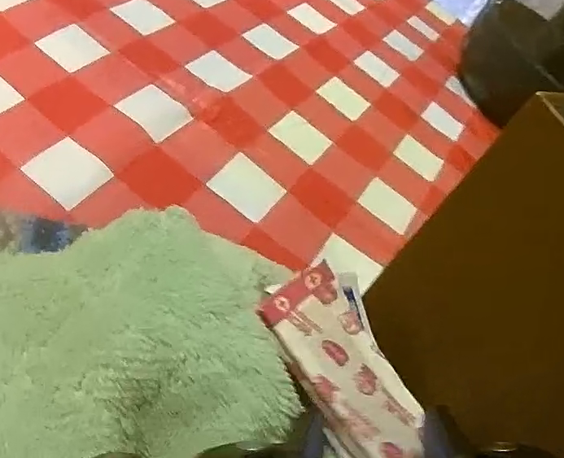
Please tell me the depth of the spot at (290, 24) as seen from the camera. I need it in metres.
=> The depth is 0.363 metres.
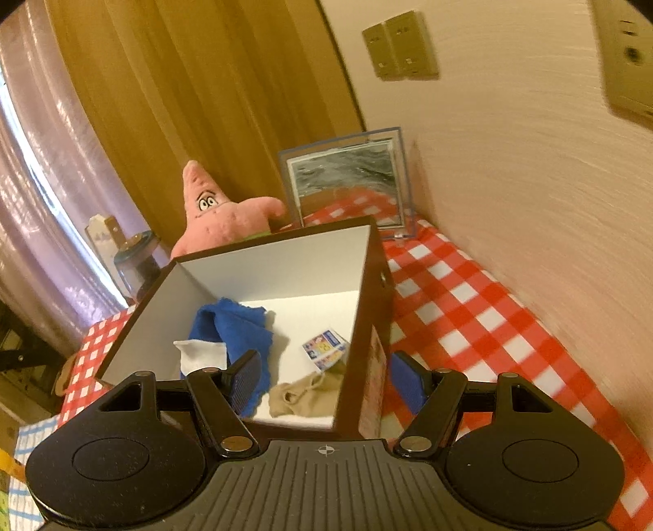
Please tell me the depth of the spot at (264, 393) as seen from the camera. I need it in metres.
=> The depth is 0.349 metres.
